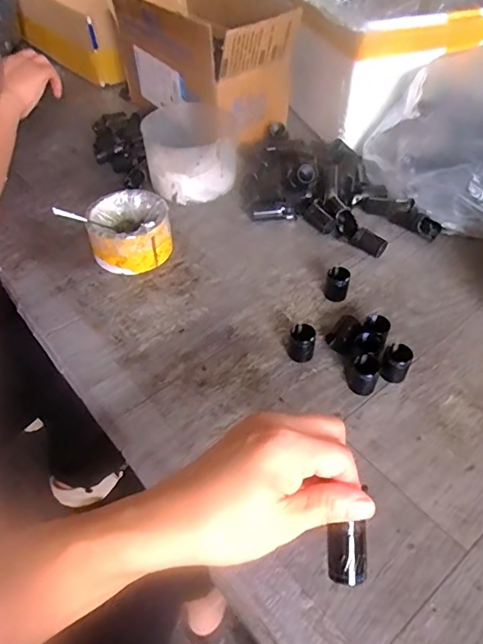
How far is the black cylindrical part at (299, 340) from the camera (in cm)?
43.2
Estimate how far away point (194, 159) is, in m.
0.576
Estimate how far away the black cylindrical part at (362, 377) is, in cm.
41.0
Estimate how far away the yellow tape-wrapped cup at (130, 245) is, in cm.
52.8
